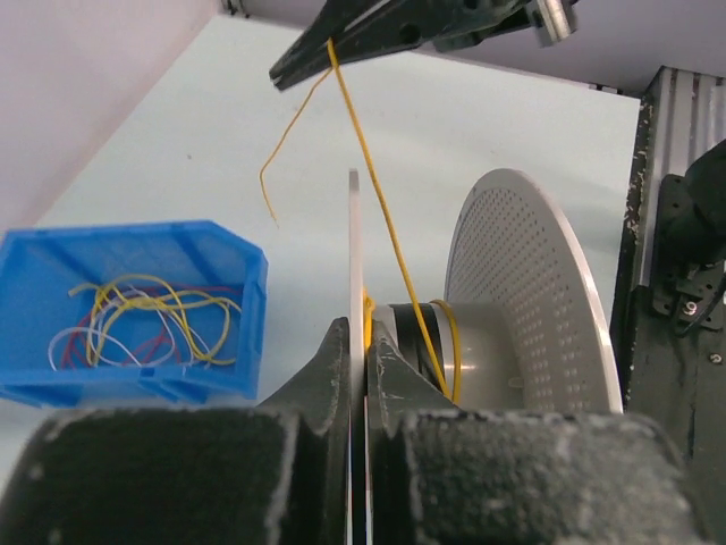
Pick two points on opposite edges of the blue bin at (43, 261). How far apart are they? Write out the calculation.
Physical span ≈ 17.0 cm
Edges: (131, 225), (135, 398)
Span in pixels = sqrt((135 - 131)^2 + (398 - 225)^2) = 173 px
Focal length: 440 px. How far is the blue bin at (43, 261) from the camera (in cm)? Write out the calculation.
Depth = focal length * physical span / span in pixels = 440 * 17.0 / 173 = 43.2 cm
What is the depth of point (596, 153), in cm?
58.3
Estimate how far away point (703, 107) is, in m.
0.606
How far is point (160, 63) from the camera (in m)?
0.698
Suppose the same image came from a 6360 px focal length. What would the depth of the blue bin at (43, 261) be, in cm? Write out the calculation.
Depth = focal length * physical span / span in pixels = 6360 * 17.0 / 173 = 625.0 cm
